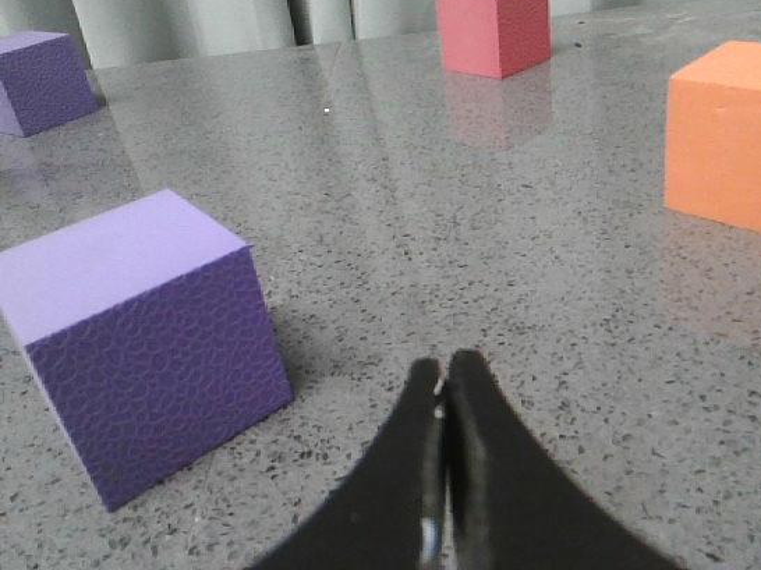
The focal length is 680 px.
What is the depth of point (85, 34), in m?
0.659
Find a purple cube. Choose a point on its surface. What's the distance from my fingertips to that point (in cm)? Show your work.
Where the fingertips would meet: at (459, 407), depth: about 11.7 cm
Purple cube: at (134, 308), depth: about 18.2 cm
Ahead = object depth - fingertip depth = 18.2 - 11.7 = 6.5 cm
Right of the fingertips: about -8.4 cm
Down from the fingertips: about -0.8 cm
Straight-line distance = sqrt(ahead^2 + right^2 + down^2) = sqrt(6.5^2 + (-8.4)^2 + (-0.8)^2) = 10.7 cm
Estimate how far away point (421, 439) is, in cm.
8.5
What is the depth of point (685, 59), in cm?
50.7
